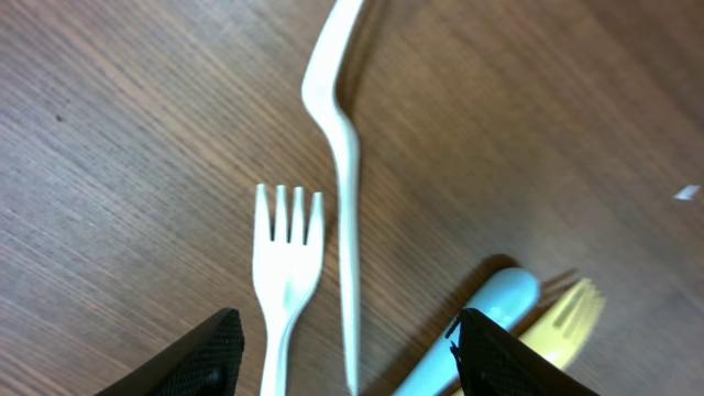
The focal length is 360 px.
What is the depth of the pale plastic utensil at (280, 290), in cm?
14.6
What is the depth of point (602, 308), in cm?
15.5
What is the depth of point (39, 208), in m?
0.14
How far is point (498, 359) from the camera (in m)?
0.07
